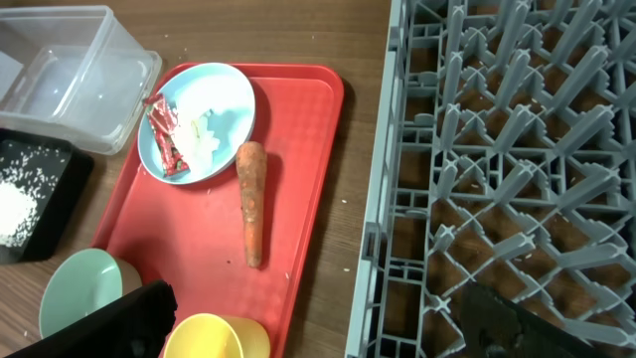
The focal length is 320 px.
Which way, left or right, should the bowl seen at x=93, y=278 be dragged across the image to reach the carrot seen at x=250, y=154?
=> right
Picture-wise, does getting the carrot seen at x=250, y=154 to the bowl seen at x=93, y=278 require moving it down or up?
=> down
